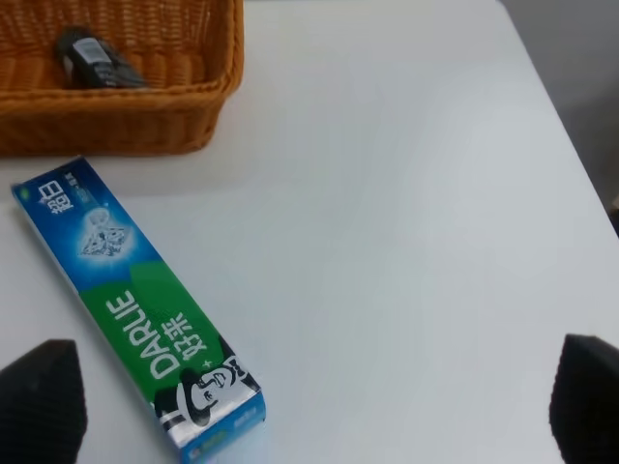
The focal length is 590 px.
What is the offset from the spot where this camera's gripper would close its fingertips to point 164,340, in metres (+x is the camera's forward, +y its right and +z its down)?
(0.242, -0.092, 0.036)

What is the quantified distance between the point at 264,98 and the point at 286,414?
0.302 meters

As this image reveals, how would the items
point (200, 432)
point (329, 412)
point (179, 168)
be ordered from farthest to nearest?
point (179, 168)
point (329, 412)
point (200, 432)

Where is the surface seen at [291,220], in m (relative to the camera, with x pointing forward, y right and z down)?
(0.470, -0.016, -0.009)

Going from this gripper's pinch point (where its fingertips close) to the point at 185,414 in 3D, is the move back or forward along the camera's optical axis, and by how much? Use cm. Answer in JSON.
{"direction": "forward", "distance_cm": 21.5}

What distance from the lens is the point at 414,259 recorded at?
17.87 inches

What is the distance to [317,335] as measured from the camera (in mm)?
411

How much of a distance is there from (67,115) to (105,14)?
0.162 metres

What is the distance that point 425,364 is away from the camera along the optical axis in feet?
1.320

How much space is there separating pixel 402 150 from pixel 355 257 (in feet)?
0.411

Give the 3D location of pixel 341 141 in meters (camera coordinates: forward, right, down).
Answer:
(0.526, 0.027, -0.081)

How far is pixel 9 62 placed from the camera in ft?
1.816

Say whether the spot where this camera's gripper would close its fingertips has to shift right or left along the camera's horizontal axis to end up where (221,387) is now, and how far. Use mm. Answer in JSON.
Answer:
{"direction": "left", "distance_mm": 56}

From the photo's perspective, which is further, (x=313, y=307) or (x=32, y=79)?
(x=32, y=79)

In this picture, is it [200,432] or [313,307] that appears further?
[313,307]

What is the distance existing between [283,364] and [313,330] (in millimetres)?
33

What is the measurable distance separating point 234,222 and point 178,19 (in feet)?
0.711

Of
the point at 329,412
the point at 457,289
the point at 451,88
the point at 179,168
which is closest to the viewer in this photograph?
the point at 329,412

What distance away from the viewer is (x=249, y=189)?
48.7 cm

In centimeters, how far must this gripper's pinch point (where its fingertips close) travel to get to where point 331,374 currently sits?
28.3

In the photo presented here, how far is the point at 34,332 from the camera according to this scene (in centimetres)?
40.2

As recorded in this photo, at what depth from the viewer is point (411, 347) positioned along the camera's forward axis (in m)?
0.410

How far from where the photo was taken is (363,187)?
0.495 metres

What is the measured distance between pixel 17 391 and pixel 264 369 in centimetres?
30.8

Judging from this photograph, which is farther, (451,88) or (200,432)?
(451,88)

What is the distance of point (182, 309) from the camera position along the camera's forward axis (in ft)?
1.230

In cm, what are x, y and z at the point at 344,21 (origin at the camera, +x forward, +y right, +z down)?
(63.3, 3.5, -22.5)
